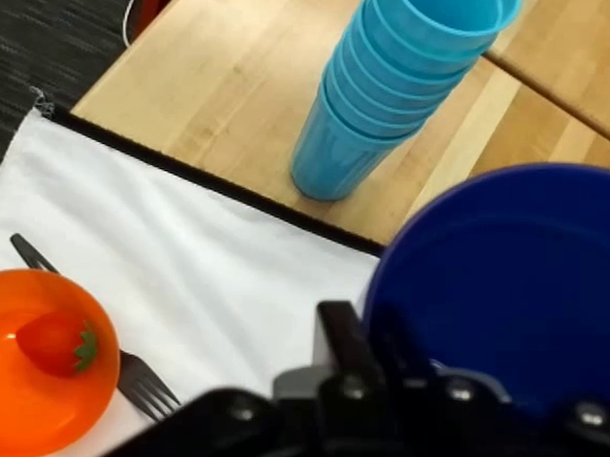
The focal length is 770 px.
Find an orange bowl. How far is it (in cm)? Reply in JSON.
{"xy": [13, 410], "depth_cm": 49.7}
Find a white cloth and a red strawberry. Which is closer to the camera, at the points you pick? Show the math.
White cloth: at (209, 276), depth ≈ 56.3 cm
Red strawberry: at (55, 339), depth ≈ 49.0 cm
Comparison: 49.0 < 56.3
Closer: red strawberry
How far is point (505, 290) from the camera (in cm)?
21.2
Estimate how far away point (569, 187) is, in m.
0.201
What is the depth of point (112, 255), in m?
0.554
